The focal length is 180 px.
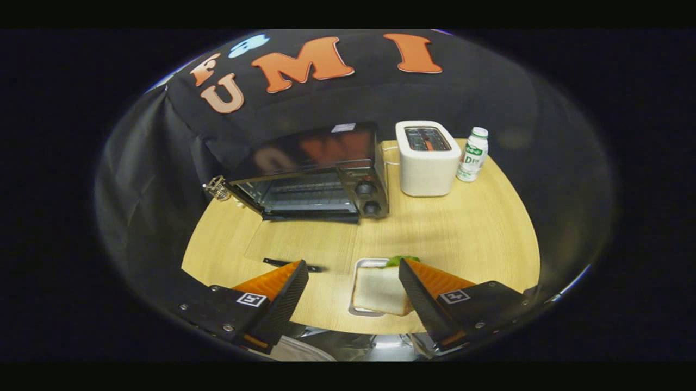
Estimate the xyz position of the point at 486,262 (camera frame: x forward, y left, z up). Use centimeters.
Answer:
(28.3, -28.8, -14.9)

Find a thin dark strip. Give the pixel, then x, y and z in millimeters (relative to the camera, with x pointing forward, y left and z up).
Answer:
[273, 262], at (387, 197, -169)

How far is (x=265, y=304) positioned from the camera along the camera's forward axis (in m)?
0.073

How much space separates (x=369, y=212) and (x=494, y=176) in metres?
0.396

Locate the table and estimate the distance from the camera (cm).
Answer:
[467,228], 34.1 cm

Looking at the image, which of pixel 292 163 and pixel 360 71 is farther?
pixel 360 71

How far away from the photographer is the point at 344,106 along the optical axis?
2.048 feet

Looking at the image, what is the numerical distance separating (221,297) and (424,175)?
0.377 meters

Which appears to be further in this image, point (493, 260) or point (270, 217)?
point (270, 217)

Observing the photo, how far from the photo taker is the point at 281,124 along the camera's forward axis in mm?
728

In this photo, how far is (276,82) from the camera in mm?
522

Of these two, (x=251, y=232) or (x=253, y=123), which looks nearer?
(x=251, y=232)

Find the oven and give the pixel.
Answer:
(320, 174)

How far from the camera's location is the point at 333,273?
35.3 cm

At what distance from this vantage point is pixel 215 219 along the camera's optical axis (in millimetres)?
557

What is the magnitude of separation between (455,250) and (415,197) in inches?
6.86

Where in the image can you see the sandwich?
(380, 290)

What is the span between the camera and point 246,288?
3.53 inches

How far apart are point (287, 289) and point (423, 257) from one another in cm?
30.6

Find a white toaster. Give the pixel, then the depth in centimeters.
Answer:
[427, 161], 30.7 centimeters

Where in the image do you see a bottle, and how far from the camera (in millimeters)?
[472,155], 337 millimeters

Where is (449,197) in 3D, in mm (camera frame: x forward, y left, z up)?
(397, -239, 15)

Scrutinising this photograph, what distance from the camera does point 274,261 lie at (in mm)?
387
